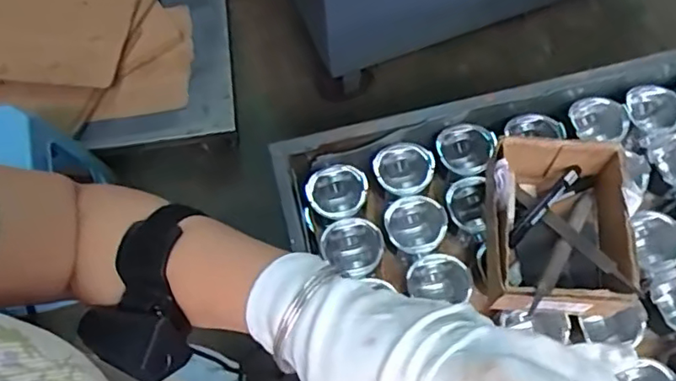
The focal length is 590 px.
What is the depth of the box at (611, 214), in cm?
74.2
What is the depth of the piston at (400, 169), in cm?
85.7
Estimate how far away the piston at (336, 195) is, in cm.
85.0
